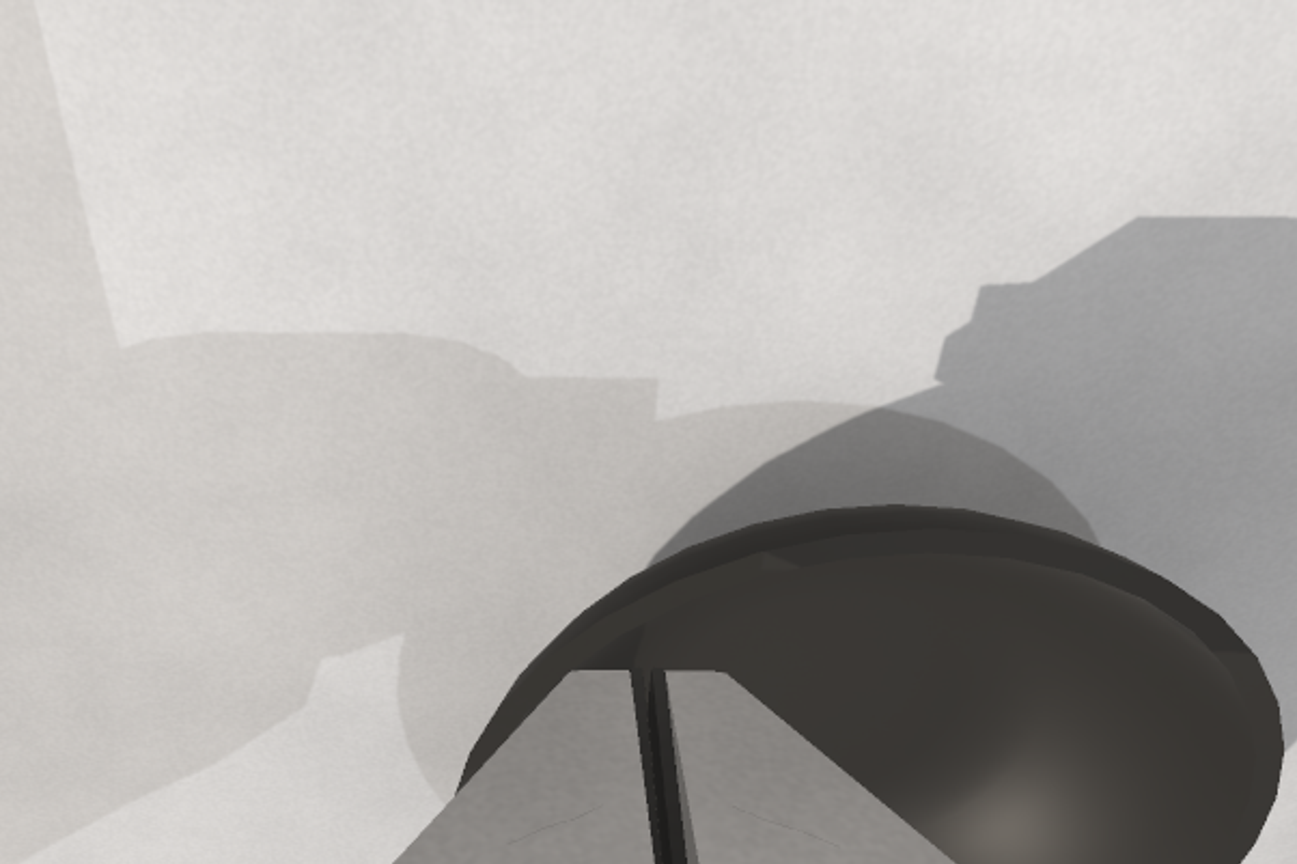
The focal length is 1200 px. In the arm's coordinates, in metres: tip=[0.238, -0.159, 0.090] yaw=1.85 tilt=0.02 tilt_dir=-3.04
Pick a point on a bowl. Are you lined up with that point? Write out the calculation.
Bowl: at (974, 701)
Spot straight below the gripper: (612, 386)
Error right in the image ≈ 0.051 m
Error up in the image ≈ -0.047 m
Image right, in the arm's axes = (cos(yaw), sin(yaw)) = (cos(1.85), sin(1.85)) = (-0.276, 0.961)
Image up, in the arm's axes = (-sin(yaw), cos(yaw)) = (-0.961, -0.276)
Move = error right × image right + error up × image up = 0.051 × (-0.276, 0.961) + (-0.047) × (-0.961, -0.276) = (0.031, 0.062) m
New position = tip + move = (0.238, -0.159) + (0.031, 0.062) = (0.269, -0.097) m
Distance to move = √(0.031² + 0.062²) = 0.069 m
Lined up (within 0.02 m)? 0.069 ≥ 0.02, so no
